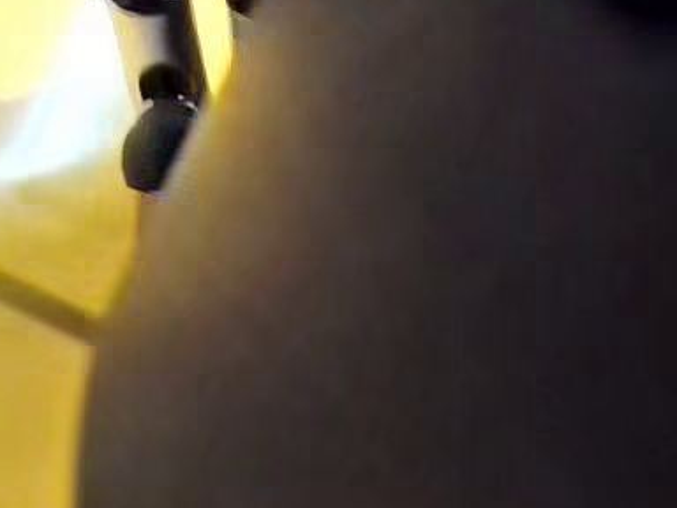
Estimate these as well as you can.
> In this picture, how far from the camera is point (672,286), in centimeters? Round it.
It's about 3 centimeters away.
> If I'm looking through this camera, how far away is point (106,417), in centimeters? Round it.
Maybe 7 centimeters.
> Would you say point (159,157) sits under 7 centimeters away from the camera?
nope
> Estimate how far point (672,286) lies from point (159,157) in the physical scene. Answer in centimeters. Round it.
roughly 8 centimeters
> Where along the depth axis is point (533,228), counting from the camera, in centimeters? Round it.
About 3 centimeters from the camera.
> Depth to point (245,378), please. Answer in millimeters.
It's 48 millimeters away.
